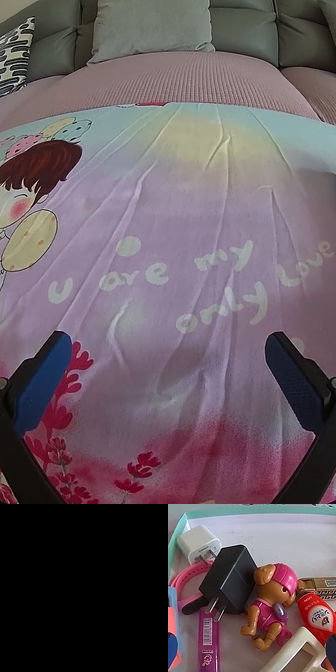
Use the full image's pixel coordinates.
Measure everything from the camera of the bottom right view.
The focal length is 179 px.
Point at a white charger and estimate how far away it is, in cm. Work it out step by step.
Location: (198, 545)
Edges: (184, 556), (214, 535)
Apparent size = √((214 - 184)² + (556 - 535)²) = 37 px
Physical size ≈ 4.1 cm
Distance from the camera = focal length · physical size / apparent size = 179 · 4.1 / 37 = 19.8 cm
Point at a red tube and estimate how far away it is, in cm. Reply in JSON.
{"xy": [319, 619], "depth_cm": 13.7}
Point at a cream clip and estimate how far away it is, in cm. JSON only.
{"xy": [297, 669], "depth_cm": 14.1}
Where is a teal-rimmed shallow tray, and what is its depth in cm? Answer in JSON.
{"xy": [333, 541], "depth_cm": 23.0}
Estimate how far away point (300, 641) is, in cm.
12.7
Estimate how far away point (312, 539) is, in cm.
23.2
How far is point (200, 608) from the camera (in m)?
0.168
